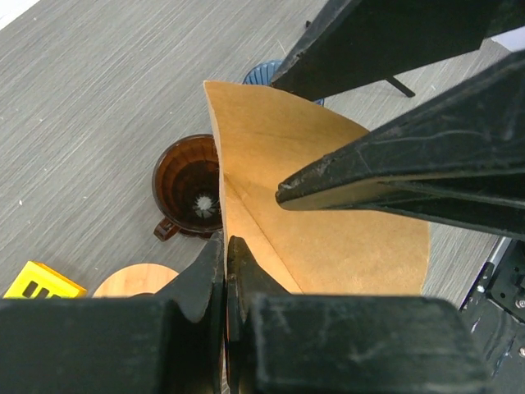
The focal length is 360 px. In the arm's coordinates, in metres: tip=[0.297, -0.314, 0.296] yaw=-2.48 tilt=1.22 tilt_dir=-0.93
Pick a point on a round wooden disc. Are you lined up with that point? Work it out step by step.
Round wooden disc: at (141, 278)
Spot straight below the gripper: (216, 295)
Gap right in the image ≈ -0.082 m
Gap up in the image ≈ 0.014 m
Image right, in the arm's axes = (cos(yaw), sin(yaw)) = (cos(-2.48), sin(-2.48)) = (-0.789, -0.614)
Image up, in the arm's axes = (-sin(yaw), cos(yaw)) = (0.614, -0.789)
Move = gap right × image right + gap up × image up = -0.082 × (-0.789, -0.614) + 0.014 × (0.614, -0.789) = (0.073, 0.039) m
New position = tip + move = (0.297, -0.314) + (0.073, 0.039) = (0.370, -0.275) m
Distance to move = √(0.073² + 0.039²) = 0.083 m
Lined up (within 0.02 m)? 0.083 ≥ 0.02, so no
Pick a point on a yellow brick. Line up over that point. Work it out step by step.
Yellow brick: at (39, 282)
Spot straight below the gripper: (216, 295)
Gap right in the image ≈ -0.185 m
Gap up in the image ≈ 0.008 m
Image right, in the arm's axes = (cos(yaw), sin(yaw)) = (cos(-2.48), sin(-2.48)) = (-0.789, -0.614)
Image up, in the arm's axes = (-sin(yaw), cos(yaw)) = (0.614, -0.789)
Move = gap right × image right + gap up × image up = -0.185 × (-0.789, -0.614) + 0.008 × (0.614, -0.789) = (0.151, 0.107) m
New position = tip + move = (0.297, -0.314) + (0.151, 0.107) = (0.448, -0.207) m
Distance to move = √(0.151² + 0.107²) = 0.185 m
Lined up to begin with (within 0.02 m)? 0.185 ≥ 0.02, so no
